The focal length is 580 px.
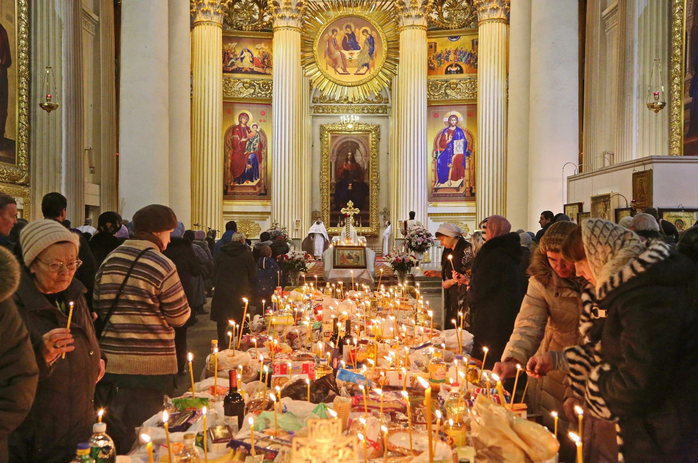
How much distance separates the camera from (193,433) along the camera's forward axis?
236 cm

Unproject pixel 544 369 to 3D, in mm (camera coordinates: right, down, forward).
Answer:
(969, 683, 2873)

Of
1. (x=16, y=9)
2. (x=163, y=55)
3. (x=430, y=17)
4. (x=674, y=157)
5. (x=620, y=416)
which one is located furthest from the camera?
(x=430, y=17)

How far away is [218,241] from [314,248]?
642cm

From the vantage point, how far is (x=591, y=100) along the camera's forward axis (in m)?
12.8

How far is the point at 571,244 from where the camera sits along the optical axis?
98.3 inches

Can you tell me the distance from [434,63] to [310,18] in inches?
186

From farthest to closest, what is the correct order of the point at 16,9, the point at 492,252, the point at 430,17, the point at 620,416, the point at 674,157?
the point at 430,17 → the point at 16,9 → the point at 674,157 → the point at 492,252 → the point at 620,416

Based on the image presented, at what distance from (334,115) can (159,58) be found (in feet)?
37.9

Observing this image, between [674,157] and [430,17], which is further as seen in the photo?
[430,17]

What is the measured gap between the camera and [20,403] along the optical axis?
5.99 ft

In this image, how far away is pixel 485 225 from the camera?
15.1 ft

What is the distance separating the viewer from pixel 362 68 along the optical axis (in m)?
21.2

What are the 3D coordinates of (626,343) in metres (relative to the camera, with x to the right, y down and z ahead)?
(0.91, 0.37, 1.91)

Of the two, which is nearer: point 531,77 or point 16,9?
point 16,9

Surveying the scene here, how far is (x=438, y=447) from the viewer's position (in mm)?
2328

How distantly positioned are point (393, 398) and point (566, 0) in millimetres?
11034

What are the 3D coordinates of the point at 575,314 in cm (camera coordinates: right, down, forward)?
(123, 45, 316)

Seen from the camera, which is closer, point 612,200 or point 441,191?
point 612,200

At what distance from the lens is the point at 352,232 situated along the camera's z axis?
62.1 feet

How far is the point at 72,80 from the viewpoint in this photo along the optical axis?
10742 millimetres

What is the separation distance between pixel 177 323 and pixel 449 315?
14.9 ft

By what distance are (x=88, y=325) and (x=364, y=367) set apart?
59.2 inches
